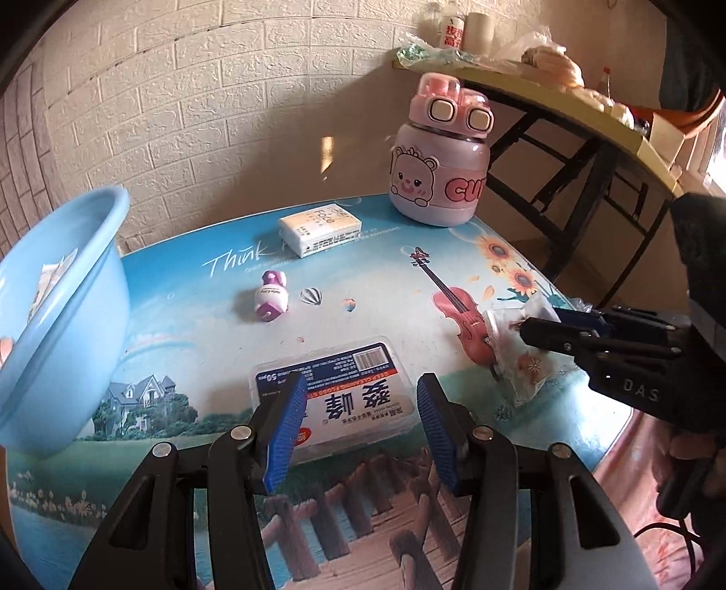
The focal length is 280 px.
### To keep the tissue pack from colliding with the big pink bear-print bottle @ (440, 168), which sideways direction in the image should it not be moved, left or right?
Right

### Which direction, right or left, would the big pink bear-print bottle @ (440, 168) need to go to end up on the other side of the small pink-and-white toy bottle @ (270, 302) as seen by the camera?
Left

